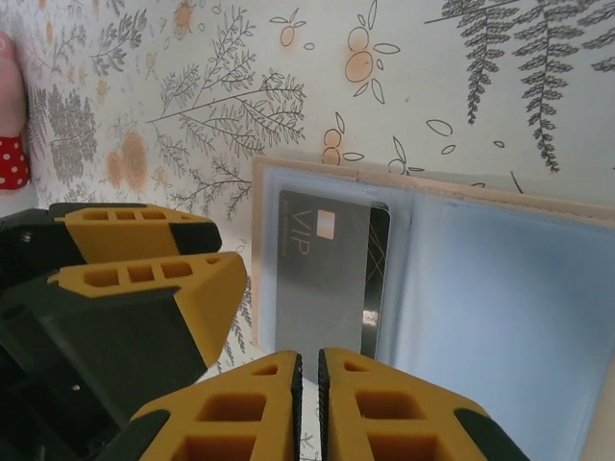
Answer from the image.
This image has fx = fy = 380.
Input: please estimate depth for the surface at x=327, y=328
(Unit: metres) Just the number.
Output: 0.178
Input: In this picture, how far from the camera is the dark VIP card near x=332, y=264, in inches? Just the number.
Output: 6.7
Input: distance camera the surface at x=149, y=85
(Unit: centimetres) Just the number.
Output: 25.9
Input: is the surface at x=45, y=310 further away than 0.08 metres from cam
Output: yes
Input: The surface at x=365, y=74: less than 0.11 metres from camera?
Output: no
